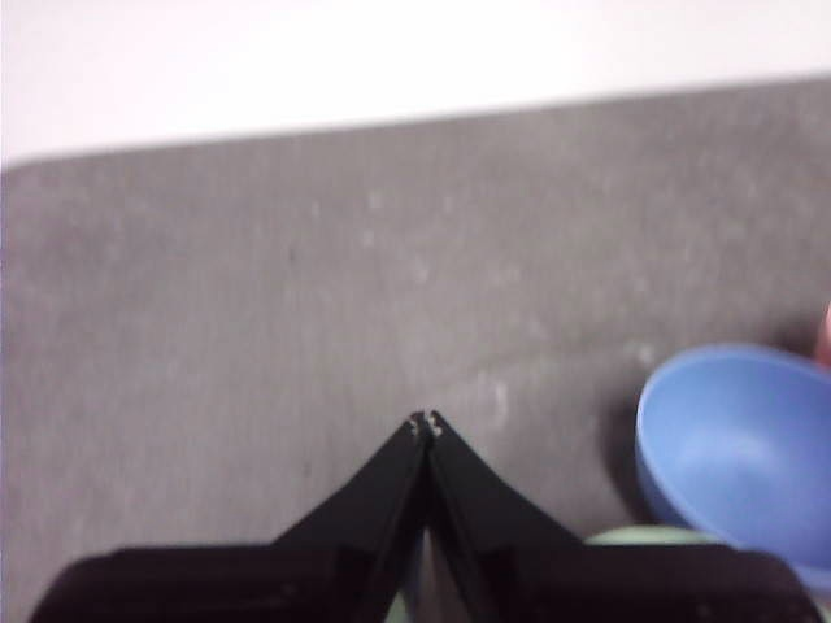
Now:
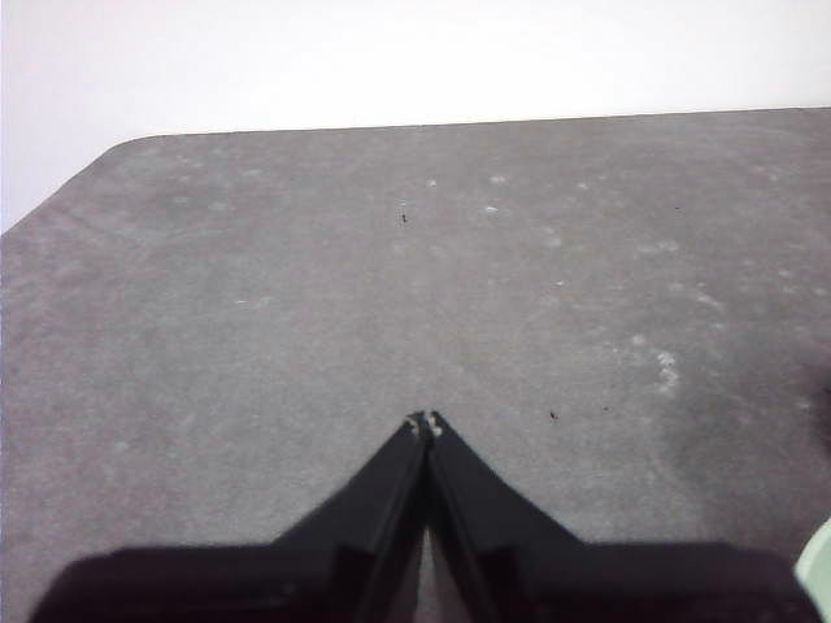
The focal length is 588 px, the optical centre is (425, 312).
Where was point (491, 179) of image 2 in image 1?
[369, 201]
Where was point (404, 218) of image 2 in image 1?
[292, 256]
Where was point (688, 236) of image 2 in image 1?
[530, 261]
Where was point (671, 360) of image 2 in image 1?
[505, 393]
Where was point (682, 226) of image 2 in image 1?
[526, 250]
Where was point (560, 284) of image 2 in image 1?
[425, 323]
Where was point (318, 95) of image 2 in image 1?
[196, 108]
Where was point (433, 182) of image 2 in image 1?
[316, 207]
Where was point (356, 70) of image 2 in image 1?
[231, 83]
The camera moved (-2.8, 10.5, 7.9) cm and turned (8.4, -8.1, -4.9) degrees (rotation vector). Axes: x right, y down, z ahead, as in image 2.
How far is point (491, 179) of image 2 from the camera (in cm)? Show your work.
Match in image 1: (369, 201)
Lens distortion: small
Without the rotation = (369, 201) rotated by (-8.4, 8.1, 4.9) degrees = (458, 288)
Parallax in y = 288 − 179 = 109 px
Pixels from centre = 288 − 312 = -24 px
Depth = (focal length × move down − pixels from centre × move ahead) ÷ parallax = (588 × 10.5 − (-24) × 7.9) ÷ 109 = (6174 − (-189.6)) ÷ 109 = 6363.6 ÷ 109 = 58.4 cm
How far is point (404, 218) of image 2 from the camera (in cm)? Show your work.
Match in image 1: (292, 256)
Lens distortion: small
Without the rotation = (292, 256) rotated by (-8.4, 8.1, 4.9) degrees = (379, 335)
Parallax in y = 335 − 218 = 117 px
Pixels from centre = 335 − 312 = 23 px
Depth = (focal length × move down − pixels from centre × move ahead) ÷ parallax = (588 × 10.5 − 23 × 7.9) ÷ 117 = (6174 − 181.7) ÷ 117 = 5992.3 ÷ 117 = 51.2 cm
